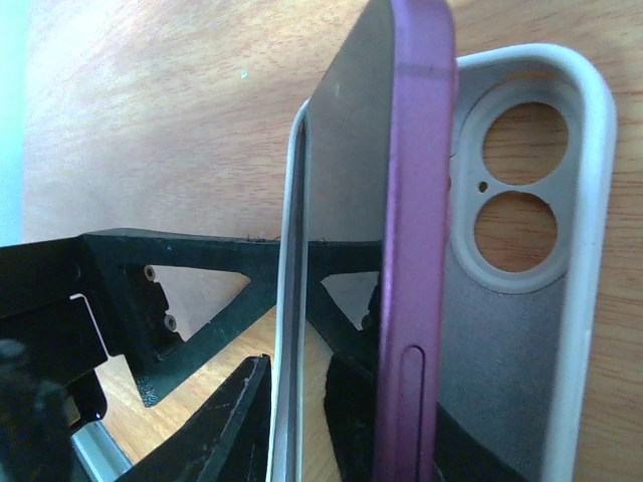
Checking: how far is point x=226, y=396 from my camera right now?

7.1 cm

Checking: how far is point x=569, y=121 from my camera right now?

7.4 cm

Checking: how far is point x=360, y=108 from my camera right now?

6.4 cm

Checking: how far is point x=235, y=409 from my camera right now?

6.6 cm

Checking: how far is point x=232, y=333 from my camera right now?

12.8 cm

